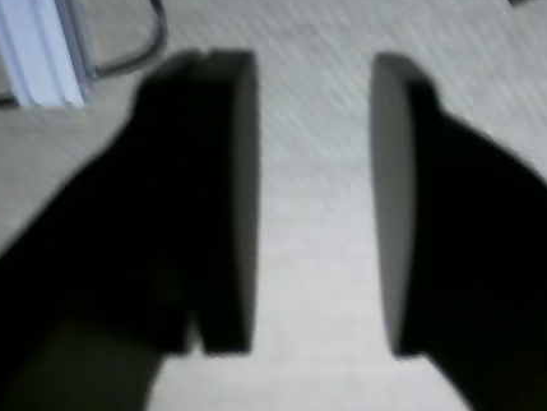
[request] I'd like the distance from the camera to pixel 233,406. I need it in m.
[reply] Depth: 1.166 m.
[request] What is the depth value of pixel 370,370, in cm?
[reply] It's about 110.9 cm away.
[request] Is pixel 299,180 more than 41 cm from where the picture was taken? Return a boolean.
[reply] true
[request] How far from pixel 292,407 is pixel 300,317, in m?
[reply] Approximately 0.237 m.
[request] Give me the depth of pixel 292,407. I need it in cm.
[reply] Pixel 292,407 sits about 117.3 cm away.
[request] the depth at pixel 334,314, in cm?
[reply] It's about 100.7 cm away.
